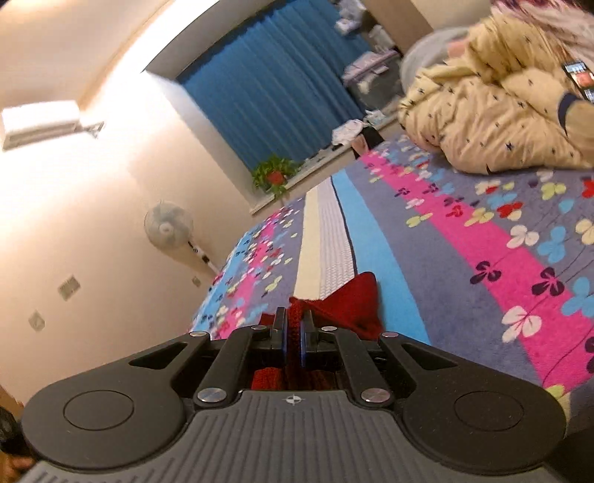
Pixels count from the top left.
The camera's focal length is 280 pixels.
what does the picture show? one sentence A gripper at a bunched red cloth beside a bed with a colourful floral cover, in a room with a blue curtain and a fan.
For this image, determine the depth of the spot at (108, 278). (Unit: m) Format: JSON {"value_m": 1.69}
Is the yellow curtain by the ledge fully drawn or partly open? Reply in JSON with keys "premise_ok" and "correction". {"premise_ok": false, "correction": "The curtain by the ledge is blue, not yellow."}
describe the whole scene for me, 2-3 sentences A tilted view of a bedroom, with the dark gripper across the bottom and a bunched red cloth at its jaws. Behind it is a bed with a striped, flower-patterned cover and a cream patterned bundle of bedding on top. A fan and an air conditioner are on the pale wall to the left, and a blue curtain hangs above a ledge with a plant and other items on it.
